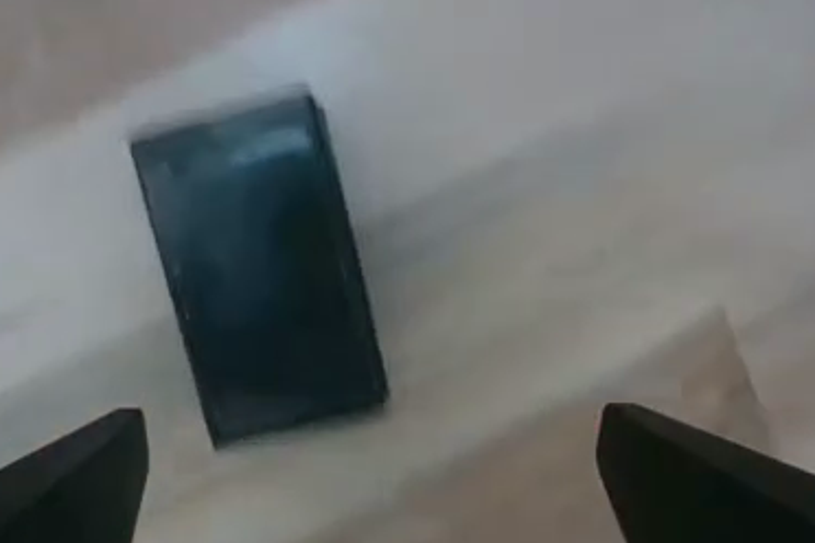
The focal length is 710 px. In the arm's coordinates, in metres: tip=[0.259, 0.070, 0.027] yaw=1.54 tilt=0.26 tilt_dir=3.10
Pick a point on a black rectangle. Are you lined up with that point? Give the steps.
Black rectangle: pixel (237, 171)
Where the gripper would land: (371, 402)
Offset right in the image ≈ -0.024 m
Offset up in the image ≈ 0.043 m
Image right, in the arm's axes = (cos(yaw), sin(yaw)) = (cos(1.54), sin(1.54)) = (0.031, 1.000)
Image up, in the arm's axes = (-sin(yaw), cos(yaw)) = (-1.000, 0.031)
Move = offset right × image right + offset up × image up = -0.024 × (0.031, 1.000) + 0.043 × (-1.000, 0.031) = (-0.044, -0.023) m
Target = tip + move = (0.259, 0.070) + (-0.044, -0.023) = (0.215, 0.047) m
Length of the move = √((-0.044)² + (-0.023)²) = 0.050 m
Lined up (within 0.02 m)? 0.050 ≥ 0.02, so no
